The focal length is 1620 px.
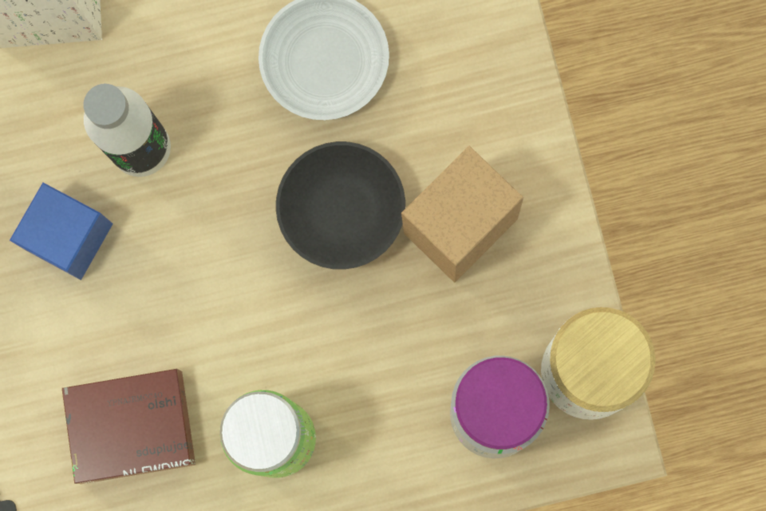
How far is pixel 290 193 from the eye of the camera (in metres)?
1.258

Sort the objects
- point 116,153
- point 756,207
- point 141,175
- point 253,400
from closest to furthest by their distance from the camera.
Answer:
point 253,400 → point 116,153 → point 141,175 → point 756,207

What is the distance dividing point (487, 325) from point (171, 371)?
24.5 centimetres

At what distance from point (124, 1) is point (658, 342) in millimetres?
964

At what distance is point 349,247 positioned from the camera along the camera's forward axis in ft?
4.140

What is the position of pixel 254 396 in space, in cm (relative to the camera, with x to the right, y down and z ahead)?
(-8.9, 9.8, 112.6)

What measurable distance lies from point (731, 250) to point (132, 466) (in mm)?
1048

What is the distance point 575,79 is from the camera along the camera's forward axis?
2085mm

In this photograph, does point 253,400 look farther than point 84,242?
No

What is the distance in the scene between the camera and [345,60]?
1287mm

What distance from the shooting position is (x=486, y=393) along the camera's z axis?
1104 mm

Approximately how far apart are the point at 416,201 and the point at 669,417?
0.935 meters

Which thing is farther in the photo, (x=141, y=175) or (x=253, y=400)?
(x=141, y=175)

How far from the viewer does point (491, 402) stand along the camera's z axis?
110.3 cm

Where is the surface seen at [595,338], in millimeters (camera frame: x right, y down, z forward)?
(149, 59, 1141)

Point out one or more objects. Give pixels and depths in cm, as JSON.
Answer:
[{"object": "cube", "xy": [61, 231], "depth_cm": 122.6}, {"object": "jar", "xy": [499, 406], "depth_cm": 110.2}]

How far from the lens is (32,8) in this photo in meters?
1.209

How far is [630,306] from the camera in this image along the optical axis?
203.9 cm
